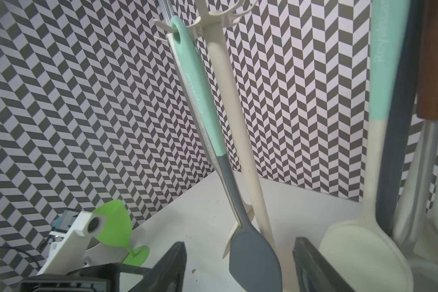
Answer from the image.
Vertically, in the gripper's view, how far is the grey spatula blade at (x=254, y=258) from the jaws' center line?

4.9 inches down

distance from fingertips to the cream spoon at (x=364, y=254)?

6.8 inches

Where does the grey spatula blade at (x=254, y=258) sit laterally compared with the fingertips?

1.2 inches right

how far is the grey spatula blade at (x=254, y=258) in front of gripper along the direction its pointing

2.8 inches

